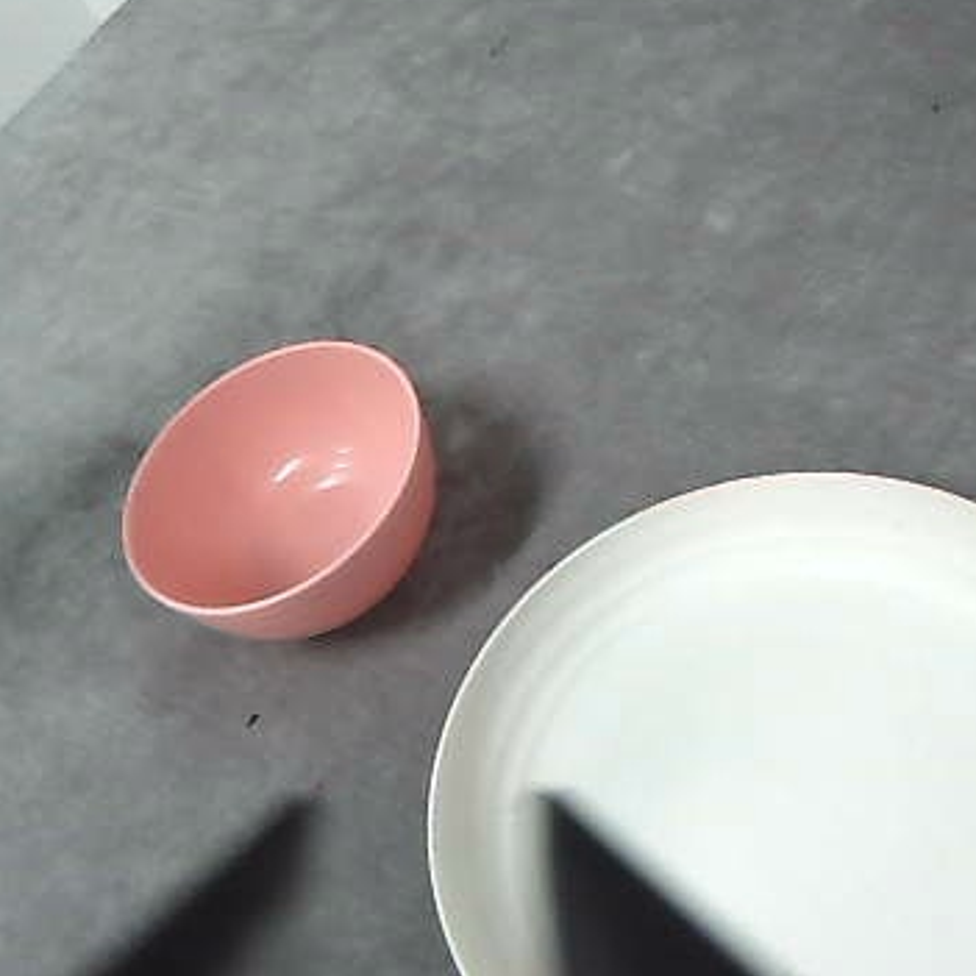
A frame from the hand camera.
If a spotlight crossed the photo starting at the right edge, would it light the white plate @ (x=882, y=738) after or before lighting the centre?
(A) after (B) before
B
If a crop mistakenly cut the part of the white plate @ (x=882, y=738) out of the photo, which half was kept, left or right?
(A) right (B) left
B
